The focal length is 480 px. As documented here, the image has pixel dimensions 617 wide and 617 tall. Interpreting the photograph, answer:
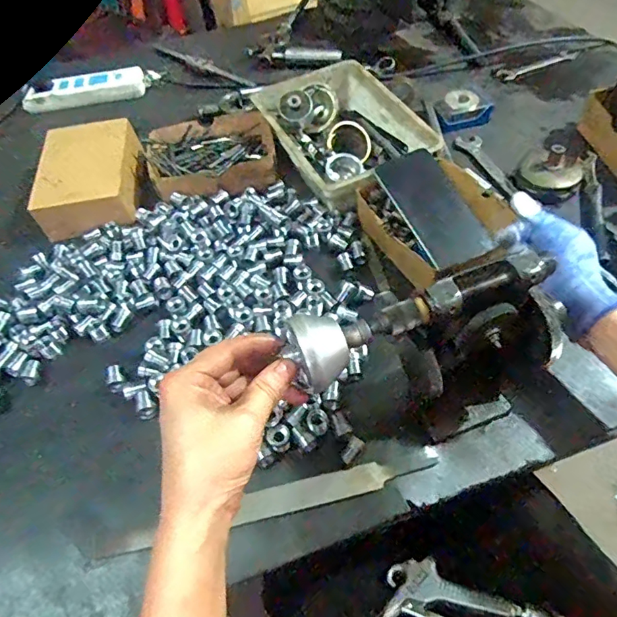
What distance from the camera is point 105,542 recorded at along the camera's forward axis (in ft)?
1.372

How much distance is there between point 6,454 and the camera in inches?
18.32

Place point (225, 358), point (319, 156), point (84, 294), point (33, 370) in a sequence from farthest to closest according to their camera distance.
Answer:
point (319, 156)
point (84, 294)
point (33, 370)
point (225, 358)

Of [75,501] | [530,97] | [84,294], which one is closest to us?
[75,501]

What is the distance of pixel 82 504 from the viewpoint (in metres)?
0.435

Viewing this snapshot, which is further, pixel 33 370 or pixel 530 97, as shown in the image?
pixel 530 97

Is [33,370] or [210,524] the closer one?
[210,524]

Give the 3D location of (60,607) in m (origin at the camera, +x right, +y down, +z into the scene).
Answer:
(-0.200, 0.241, 0.389)

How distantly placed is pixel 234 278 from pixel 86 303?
0.549 ft

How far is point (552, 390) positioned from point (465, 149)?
0.387 metres

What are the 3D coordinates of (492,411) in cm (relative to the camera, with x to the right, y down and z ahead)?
(17.5, 9.7, 45.8)

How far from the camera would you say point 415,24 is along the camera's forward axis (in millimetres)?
906

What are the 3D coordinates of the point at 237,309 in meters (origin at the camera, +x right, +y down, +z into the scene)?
(-0.079, 0.001, 0.538)

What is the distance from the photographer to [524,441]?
446mm

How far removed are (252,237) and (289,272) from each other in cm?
8.2

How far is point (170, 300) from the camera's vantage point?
0.554 m

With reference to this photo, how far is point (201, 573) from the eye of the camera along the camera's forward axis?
25.5cm

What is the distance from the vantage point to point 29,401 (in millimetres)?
497

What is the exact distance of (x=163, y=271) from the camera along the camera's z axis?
0.587 metres

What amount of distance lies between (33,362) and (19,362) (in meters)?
0.016

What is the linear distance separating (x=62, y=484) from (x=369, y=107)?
628 mm

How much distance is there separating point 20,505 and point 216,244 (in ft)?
1.116

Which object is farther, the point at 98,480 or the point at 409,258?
the point at 409,258
